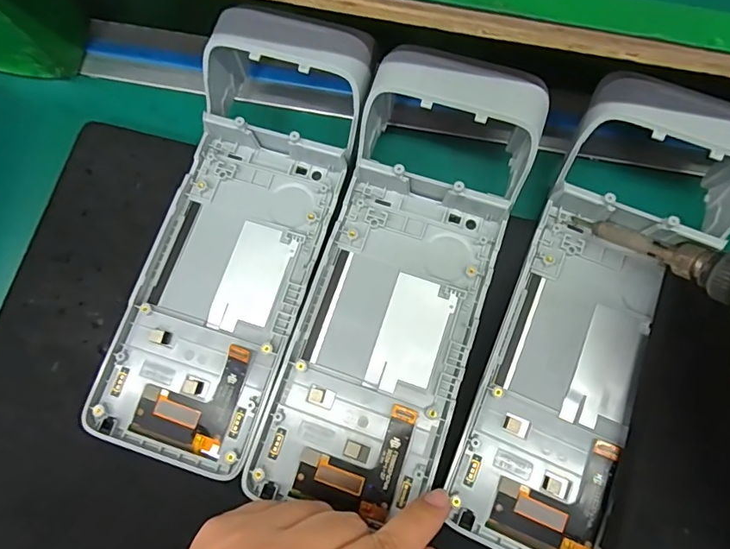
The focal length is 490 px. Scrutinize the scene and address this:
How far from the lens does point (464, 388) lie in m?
0.225

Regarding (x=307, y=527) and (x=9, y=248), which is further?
(x=9, y=248)

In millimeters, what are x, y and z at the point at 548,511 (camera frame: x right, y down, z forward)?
(79, 102, 214)

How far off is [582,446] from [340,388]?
0.365ft

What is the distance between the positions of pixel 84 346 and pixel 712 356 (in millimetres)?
283

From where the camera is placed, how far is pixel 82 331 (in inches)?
9.35

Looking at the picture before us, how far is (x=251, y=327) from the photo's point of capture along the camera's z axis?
0.236 meters

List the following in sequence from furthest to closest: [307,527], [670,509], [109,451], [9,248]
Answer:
[9,248] > [109,451] > [670,509] > [307,527]

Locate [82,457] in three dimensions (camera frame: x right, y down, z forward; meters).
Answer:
(-0.128, 0.083, 0.221)

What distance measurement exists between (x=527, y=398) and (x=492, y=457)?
3.1 centimetres

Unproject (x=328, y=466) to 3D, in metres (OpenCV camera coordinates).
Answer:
(-0.016, 0.085, 0.218)

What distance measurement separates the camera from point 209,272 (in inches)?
9.52

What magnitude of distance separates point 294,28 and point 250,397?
0.577 feet

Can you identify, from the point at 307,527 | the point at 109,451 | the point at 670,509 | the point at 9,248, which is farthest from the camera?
the point at 9,248

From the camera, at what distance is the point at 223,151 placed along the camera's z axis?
260 millimetres

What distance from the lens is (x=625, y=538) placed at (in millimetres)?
199

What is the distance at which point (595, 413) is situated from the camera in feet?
0.737

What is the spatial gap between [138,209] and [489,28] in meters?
0.189

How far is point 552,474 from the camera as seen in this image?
21.8 cm

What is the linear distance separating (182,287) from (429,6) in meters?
0.168

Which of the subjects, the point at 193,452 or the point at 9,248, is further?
the point at 9,248

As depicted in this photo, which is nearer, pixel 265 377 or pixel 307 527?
pixel 307 527

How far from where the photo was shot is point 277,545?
16.9 centimetres
